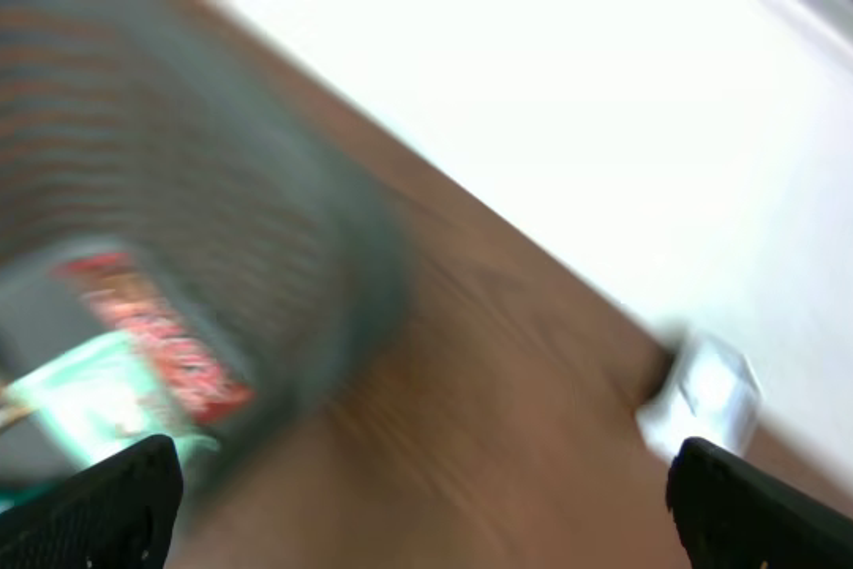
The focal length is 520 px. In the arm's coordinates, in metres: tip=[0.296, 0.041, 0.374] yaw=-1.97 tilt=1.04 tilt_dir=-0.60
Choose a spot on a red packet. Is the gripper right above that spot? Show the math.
Red packet: pixel (150, 323)
Where the gripper would land: (257, 564)
Offset right in the image ≈ -0.122 m
Offset up in the image ≈ 0.180 m
Image right, in the arm's axes = (cos(yaw), sin(yaw)) = (cos(-1.97), sin(-1.97)) = (-0.389, -0.921)
Image up, in the arm's axes = (-sin(yaw), cos(yaw)) = (0.921, -0.389)
Move = offset right × image right + offset up × image up = -0.122 × (-0.389, -0.921) + 0.180 × (0.921, -0.389) = (0.213, 0.042) m
New position = tip + move = (0.296, 0.041) + (0.213, 0.042) = (0.509, 0.083) m
Distance to move = √(0.213² + 0.042²) = 0.217 m
Lined up (within 0.02 m)? 0.217 ≥ 0.02, so no
